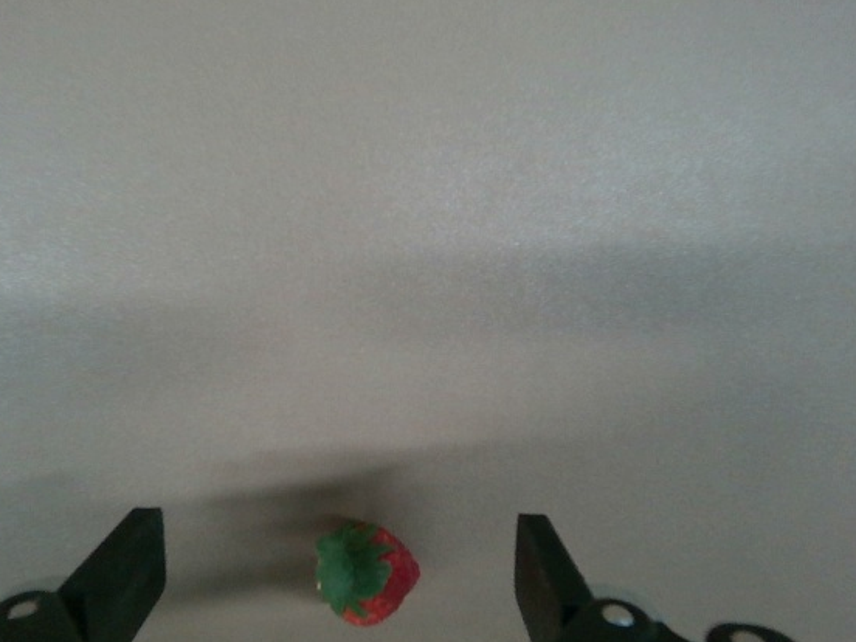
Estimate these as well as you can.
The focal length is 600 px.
The fingertips would come level with the strawberry after a forward move of 0.018 metres.
Taken left-right from the claw, the strawberry is located 0.007 metres to the right.
The TCP, moving up or down in the tool frame to center on the strawberry, needs to go 0.016 metres down.
